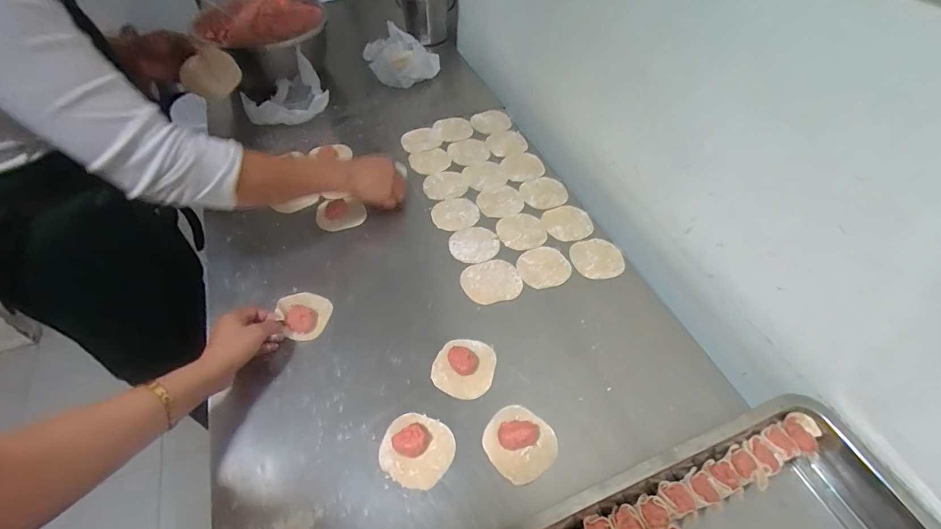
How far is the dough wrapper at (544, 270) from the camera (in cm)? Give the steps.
Opposite edges: (516, 268), (572, 268)
Real size ≈ 8.6 cm
Size in pixels = 572 - 516 = 56 px
Focal length ≈ 450 px
Depth = focal length × real size / size in pixels = 450 × 8.6 / 56 = 69.1 cm
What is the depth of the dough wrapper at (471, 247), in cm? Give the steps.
Opposite edges: (448, 245), (500, 245)
Real size ≈ 8.3 cm
Size in pixels = 500 - 448 = 52 px
Depth = focal length × real size / size in pixels = 450 × 8.3 / 52 = 71.8 cm
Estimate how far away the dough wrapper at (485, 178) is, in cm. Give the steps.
Opposite edges: (465, 180), (503, 170)
Real size ≈ 7.1 cm
Size in pixels = √((503 - 465)² + (180 - 170)²) = 39 px
Depth = focal length × real size / size in pixels = 450 × 7.1 / 39 = 81.9 cm
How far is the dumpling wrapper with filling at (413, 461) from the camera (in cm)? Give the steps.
Opposite edges: (435, 419), (402, 486)
Real size ≈ 8.4 cm
Size in pixels = √((435 - 402)² + (486 - 419)²) = 75 px
Depth = focal length × real size / size in pixels = 450 × 8.4 / 75 = 50.4 cm
